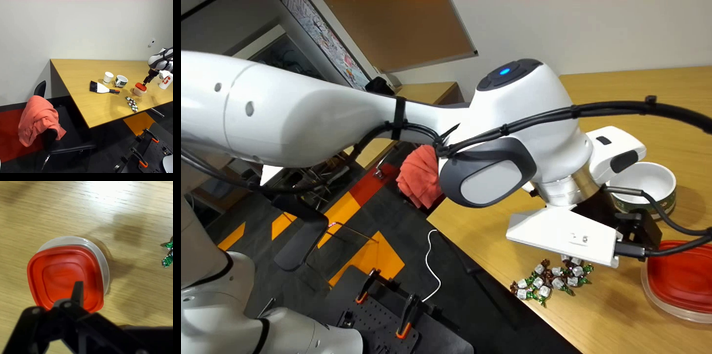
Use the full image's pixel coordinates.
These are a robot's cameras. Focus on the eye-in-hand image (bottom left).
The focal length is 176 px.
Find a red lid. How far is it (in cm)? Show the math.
Pixel: (61, 277)
Opposite edges: (28, 281), (101, 278)
Size in pixels = sqrt((101 - 28)^2 + (281 - 278)^2) = 73 px
Physical size ≈ 11.6 cm
Distance = focal length * physical size / size in pixels = 176 * 11.6 / 73 = 28.0 cm
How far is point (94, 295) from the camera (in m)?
0.273
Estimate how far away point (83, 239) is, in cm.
26.3
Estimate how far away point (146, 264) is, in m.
0.328
